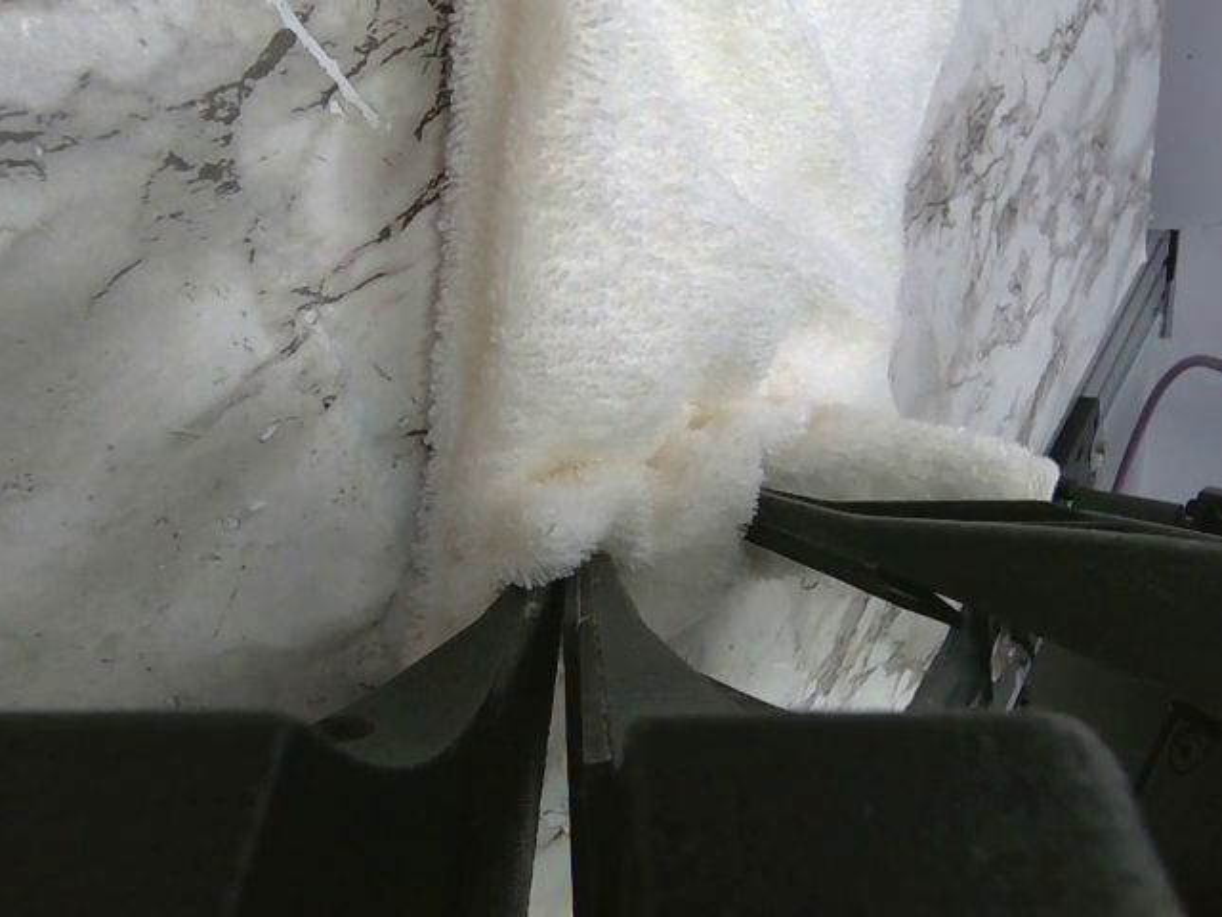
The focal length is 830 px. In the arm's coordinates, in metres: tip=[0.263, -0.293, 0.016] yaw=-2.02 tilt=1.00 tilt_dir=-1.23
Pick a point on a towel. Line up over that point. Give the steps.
Towel: at (680, 138)
Going straight down, the gripper lands at: (560, 571)
Error right in the image: about 0.023 m
Error up in the image: about 0.076 m
Image right, in the arm's axes = (cos(yaw), sin(yaw)) = (cos(-2.02), sin(-2.02)) = (-0.434, -0.901)
Image up, in the arm's axes = (-sin(yaw), cos(yaw)) = (0.901, -0.434)
Move = error right * image right + error up * image up = 0.023 * (-0.434, -0.901) + 0.076 * (0.901, -0.434) = (0.058, -0.054) m
New position = tip + move = (0.263, -0.293) + (0.058, -0.054) = (0.321, -0.347) m
Length of the move = sqrt(0.058^2 + (-0.054)^2) = 0.079 m
Lined up already (within 0.02 m)? 0.079 >= 0.02, so no
